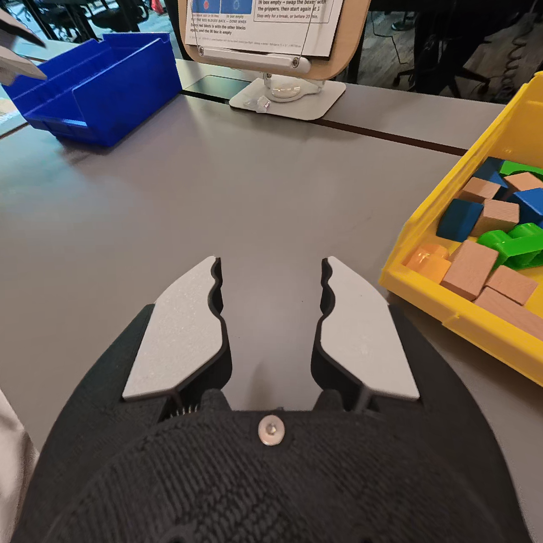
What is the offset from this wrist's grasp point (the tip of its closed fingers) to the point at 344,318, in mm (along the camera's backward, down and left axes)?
(61, 25, -26)

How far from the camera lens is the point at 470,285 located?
0.207 meters

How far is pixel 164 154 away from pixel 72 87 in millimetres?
343

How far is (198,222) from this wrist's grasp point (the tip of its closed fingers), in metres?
0.226

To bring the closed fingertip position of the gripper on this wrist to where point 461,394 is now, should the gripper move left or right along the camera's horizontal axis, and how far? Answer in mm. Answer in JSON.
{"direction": "right", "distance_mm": 50}

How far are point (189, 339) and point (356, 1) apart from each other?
446 millimetres

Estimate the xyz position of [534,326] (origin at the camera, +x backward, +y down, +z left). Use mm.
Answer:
(-184, 44, -212)

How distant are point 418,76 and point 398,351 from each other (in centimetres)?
210.9

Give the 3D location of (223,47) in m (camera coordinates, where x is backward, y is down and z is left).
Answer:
(-0.389, -0.382, 0.081)

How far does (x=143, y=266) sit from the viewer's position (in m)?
0.301

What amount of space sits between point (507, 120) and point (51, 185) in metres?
0.706

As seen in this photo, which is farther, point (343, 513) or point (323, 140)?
point (323, 140)

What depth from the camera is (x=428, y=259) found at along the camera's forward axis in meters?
0.224

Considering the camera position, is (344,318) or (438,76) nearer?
(344,318)

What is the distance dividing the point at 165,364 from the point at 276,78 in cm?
68.1

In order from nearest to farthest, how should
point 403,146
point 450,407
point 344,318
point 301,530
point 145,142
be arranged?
point 301,530
point 450,407
point 344,318
point 403,146
point 145,142

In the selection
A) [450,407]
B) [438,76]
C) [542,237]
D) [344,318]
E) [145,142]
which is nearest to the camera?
[450,407]

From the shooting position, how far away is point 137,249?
1.044ft

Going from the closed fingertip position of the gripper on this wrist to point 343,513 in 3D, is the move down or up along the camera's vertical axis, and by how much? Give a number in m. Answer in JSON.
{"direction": "down", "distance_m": 0.049}

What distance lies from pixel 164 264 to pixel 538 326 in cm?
37.8

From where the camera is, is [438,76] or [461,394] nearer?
[461,394]

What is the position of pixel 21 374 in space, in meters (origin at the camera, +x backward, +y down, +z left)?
(-0.243, 0.110, 0.267)

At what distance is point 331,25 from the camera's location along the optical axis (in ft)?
1.013

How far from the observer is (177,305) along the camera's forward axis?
0.090m

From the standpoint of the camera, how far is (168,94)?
55.2 cm

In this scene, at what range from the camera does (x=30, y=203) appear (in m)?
0.402

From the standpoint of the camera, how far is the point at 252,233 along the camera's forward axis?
0.311 metres
